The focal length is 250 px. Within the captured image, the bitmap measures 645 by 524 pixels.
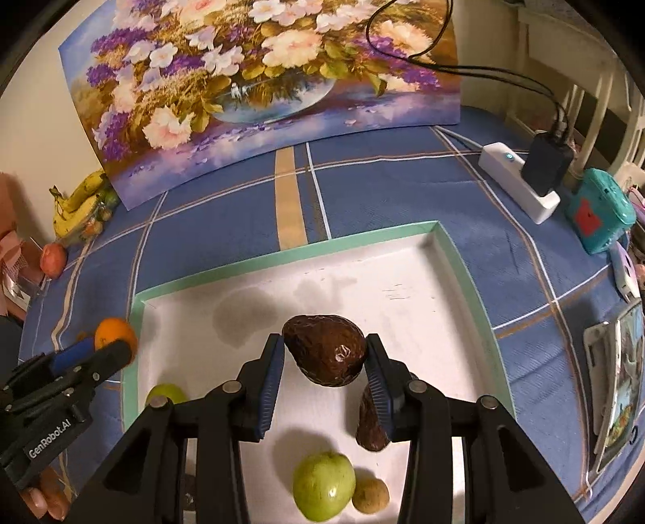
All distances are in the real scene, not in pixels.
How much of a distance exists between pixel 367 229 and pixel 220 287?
143 mm

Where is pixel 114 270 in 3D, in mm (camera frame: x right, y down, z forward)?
(-298, -10, 265)

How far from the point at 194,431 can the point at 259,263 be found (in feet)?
0.491

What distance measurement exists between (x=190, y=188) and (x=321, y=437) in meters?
0.352

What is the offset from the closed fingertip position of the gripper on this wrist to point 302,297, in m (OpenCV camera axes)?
(-0.016, -0.020, 0.071)

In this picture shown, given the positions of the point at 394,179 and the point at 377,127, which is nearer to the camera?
the point at 394,179

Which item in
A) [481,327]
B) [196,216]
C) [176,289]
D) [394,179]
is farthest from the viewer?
[196,216]

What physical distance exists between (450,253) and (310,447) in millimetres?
178

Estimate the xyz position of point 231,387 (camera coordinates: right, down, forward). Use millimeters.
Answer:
(-30, 37, 73)

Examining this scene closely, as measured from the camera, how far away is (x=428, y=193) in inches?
9.19

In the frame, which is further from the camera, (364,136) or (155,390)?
(364,136)

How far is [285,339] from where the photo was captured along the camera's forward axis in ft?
0.387

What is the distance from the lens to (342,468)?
0.110 metres

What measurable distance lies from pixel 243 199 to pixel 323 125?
0.513 ft

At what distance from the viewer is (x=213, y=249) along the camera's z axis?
0.239m

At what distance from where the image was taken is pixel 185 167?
31.0 cm

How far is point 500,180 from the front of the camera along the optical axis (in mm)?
227

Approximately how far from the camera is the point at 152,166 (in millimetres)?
293

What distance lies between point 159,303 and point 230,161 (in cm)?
22.7

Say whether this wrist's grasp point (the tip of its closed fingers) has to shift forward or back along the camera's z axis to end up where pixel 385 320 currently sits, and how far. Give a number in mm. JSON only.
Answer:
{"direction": "forward", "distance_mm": 51}

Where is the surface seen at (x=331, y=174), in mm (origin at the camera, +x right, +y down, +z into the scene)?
(12, -117, 266)

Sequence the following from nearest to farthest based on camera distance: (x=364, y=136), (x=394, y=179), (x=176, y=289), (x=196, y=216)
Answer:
(x=176, y=289), (x=394, y=179), (x=196, y=216), (x=364, y=136)

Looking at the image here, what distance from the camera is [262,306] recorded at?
0.202 m

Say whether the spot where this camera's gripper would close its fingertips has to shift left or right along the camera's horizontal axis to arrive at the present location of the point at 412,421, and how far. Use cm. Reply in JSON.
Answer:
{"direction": "right", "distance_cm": 2.7}

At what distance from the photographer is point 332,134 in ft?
1.021

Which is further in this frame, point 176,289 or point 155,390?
point 176,289

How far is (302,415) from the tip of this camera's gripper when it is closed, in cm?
6.9
